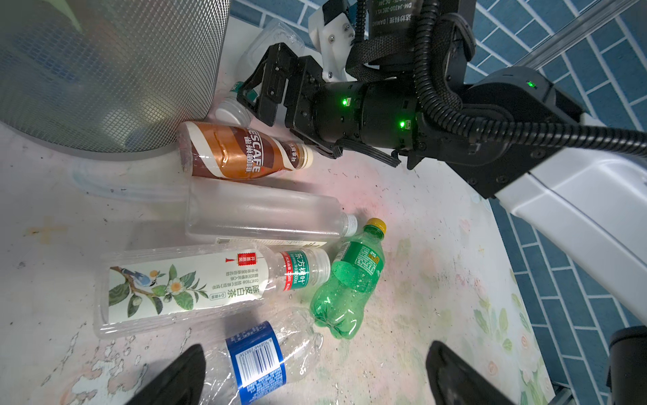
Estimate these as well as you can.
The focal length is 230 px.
How much more forward travel do the fingers need to be level with the white cap at <351, 230>?
[1] 0.210 meters
[2] 0.105 meters
[3] 0.148 meters
[1]
In this image, how far are the gripper's fingertips from the green bottle at <340, 298>?
[1] 0.170 meters
[2] 0.272 meters
[1]
In the image from the wrist camera, what shift lines the gripper up on the brown bottle at <221, 151>?
[1] left by 0.093 meters, then up by 0.044 meters
[2] right by 0.093 meters, then down by 0.044 meters
[3] left by 0.093 meters, then down by 0.044 meters
[4] right by 0.093 meters, then up by 0.044 meters
[1]
I need the approach-axis distance from the fingertips to the brown bottle at <221, 151>.
[1] 0.178 meters
[2] 0.355 meters
[1]
